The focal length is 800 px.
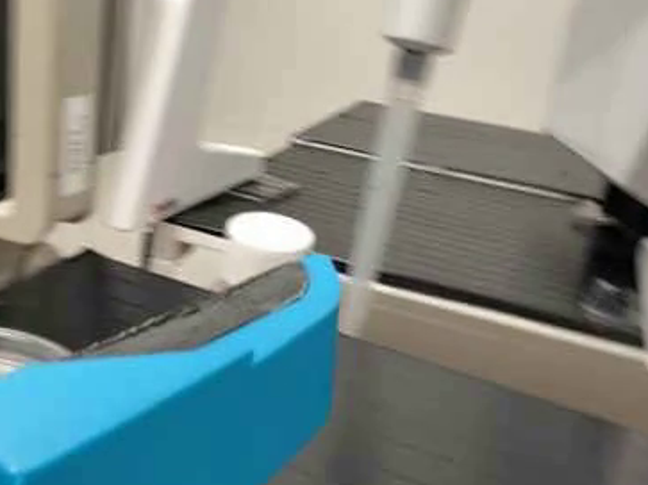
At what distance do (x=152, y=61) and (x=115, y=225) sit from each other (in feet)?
0.28

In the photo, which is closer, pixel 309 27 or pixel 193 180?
pixel 193 180

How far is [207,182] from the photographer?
45.9 cm

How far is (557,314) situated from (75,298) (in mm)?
217

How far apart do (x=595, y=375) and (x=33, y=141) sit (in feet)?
0.91

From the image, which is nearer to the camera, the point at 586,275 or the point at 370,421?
the point at 370,421

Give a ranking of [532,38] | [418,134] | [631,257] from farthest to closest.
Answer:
[532,38], [418,134], [631,257]

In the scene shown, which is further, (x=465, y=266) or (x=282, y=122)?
(x=282, y=122)

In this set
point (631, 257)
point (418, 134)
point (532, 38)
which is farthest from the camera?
point (532, 38)

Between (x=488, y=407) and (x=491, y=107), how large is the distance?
73.8cm

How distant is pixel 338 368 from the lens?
12.11 inches

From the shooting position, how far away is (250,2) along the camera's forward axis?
1047mm

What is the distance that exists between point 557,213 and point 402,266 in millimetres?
178

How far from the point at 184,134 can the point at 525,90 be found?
2.113ft

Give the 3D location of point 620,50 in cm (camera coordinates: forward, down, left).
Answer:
(47.1, -11.4, -17.6)

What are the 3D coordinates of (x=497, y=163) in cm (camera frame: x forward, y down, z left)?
(65.4, -6.5, -14.2)

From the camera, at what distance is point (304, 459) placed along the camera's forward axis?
253mm

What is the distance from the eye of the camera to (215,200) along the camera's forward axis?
0.47 m

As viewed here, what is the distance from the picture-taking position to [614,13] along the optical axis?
0.49m

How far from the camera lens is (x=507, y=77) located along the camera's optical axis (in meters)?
0.96

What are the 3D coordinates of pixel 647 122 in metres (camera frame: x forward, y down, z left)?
(0.423, -0.064, -0.171)

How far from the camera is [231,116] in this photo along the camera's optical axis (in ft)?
3.62

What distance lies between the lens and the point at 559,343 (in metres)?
0.37
